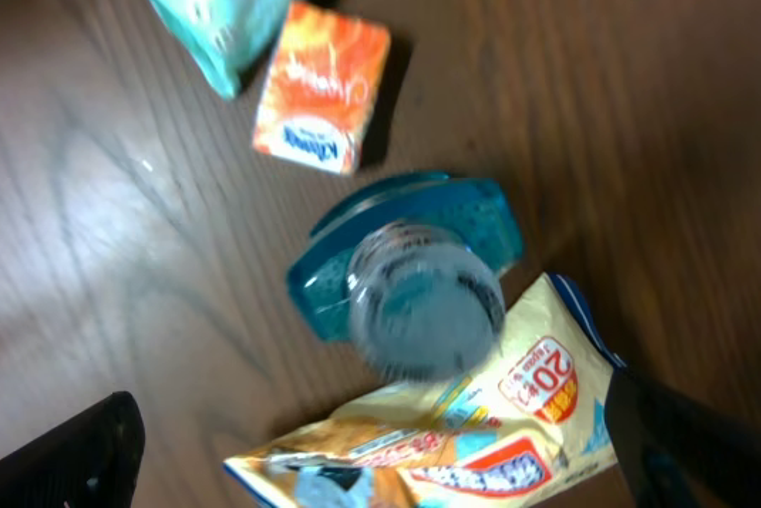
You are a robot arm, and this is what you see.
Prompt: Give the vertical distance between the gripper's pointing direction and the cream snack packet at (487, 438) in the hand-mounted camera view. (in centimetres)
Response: You need 10.5 cm down.

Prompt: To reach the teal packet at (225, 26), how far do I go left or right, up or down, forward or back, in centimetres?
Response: 6.2 cm left, 7.7 cm up and 16.2 cm forward from the fingertips.

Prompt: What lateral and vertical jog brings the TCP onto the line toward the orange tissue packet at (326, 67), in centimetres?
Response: 1.6 cm left and 5.9 cm up to line up with the orange tissue packet at (326, 67).

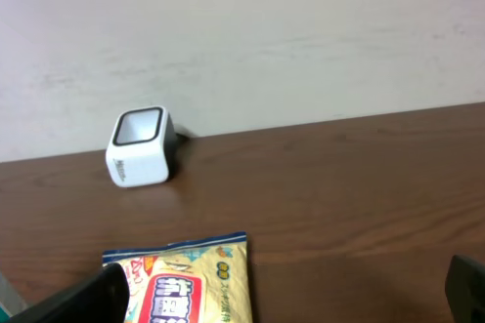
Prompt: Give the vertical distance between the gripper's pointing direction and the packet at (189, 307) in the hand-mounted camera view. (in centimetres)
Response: You need 11.6 cm down.

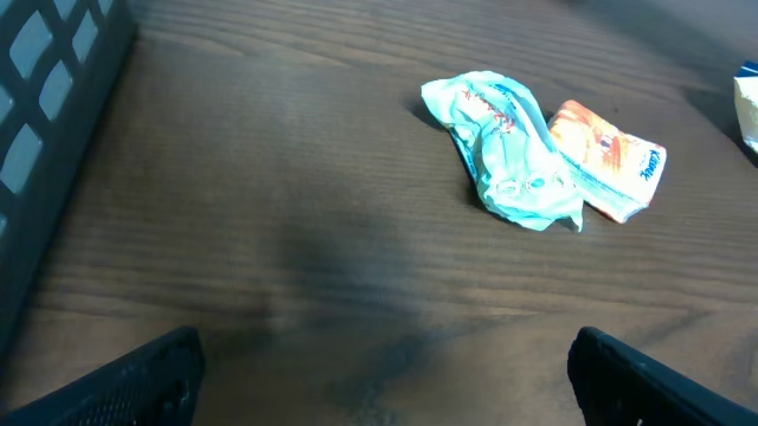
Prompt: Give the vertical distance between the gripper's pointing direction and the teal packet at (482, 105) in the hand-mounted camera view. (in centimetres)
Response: You need 3.0 cm up.

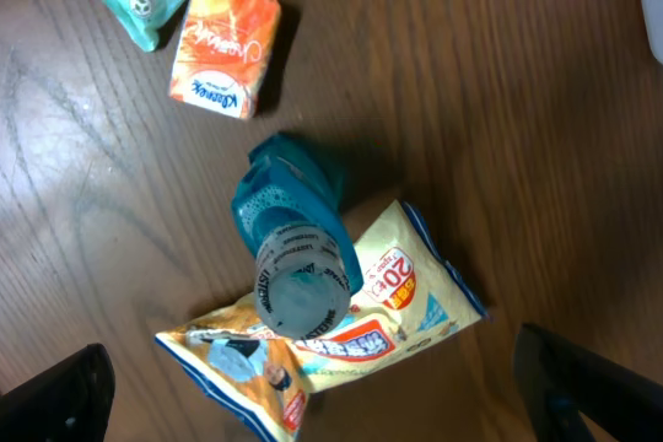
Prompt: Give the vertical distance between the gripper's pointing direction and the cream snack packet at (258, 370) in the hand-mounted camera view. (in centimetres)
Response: You need 16.1 cm down.

